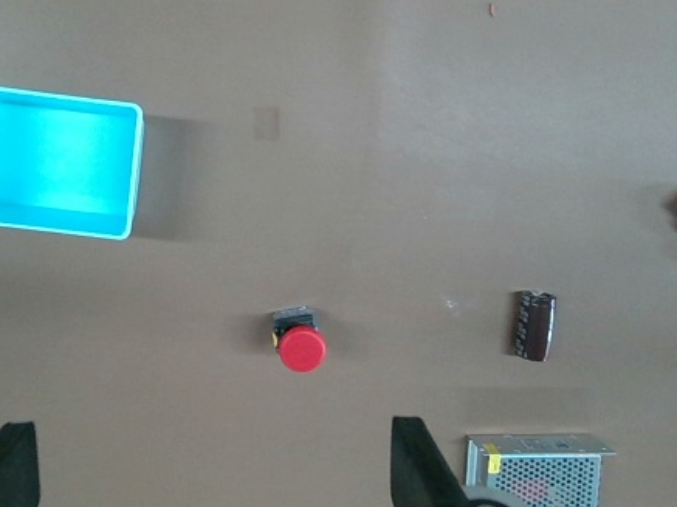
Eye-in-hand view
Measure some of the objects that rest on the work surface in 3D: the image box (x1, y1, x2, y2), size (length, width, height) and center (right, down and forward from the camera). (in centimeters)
- black capacitor: [513, 290, 556, 361]; [6.4, 2.8, 2.3]; [18.4, 6.6, 60.8] cm

